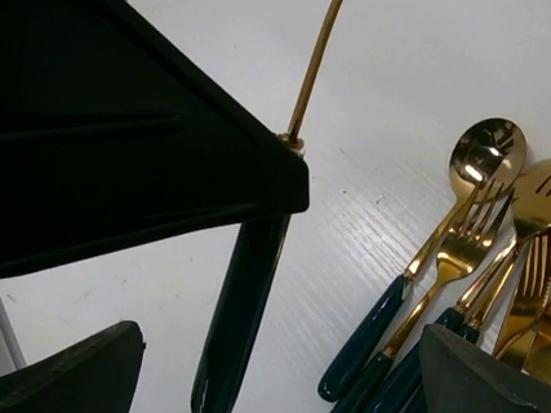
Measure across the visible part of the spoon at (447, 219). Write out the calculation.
Actual size ≈ 18.0 cm
Edges: (327, 399), (512, 122)
Size in pixels = √((512 - 327)² + (399 - 122)²) = 333 px
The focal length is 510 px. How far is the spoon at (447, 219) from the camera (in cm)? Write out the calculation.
Depth = focal length × actual size / size in pixels = 510 × 18.0 / 333 = 27.6 cm
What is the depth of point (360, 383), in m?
0.278
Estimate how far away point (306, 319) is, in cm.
31.1
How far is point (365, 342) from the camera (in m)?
0.283
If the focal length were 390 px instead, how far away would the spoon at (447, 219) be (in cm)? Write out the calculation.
Depth = focal length × actual size / size in pixels = 390 × 18.0 / 333 = 21.1 cm
